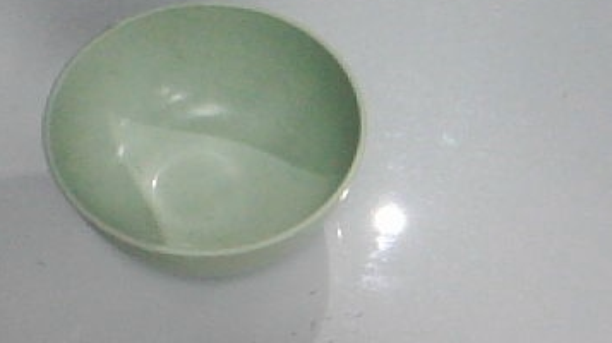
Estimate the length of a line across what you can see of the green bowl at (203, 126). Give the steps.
True size ≈ 12.2 cm
Opposite edges: (106, 33), (302, 229)
Size in pixels = √((302 - 106)² + (229 - 33)²) = 277 px
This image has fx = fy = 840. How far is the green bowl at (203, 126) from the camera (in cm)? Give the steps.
Distance = focal length × true size / size in pixels = 840 × 12.2 / 277 = 37.0 cm
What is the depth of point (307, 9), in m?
0.467
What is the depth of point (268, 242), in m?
0.319
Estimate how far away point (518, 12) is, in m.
0.470
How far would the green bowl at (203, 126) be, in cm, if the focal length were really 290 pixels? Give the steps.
Distance = focal length × true size / size in pixels = 290 × 12.2 / 277 = 12.8 cm
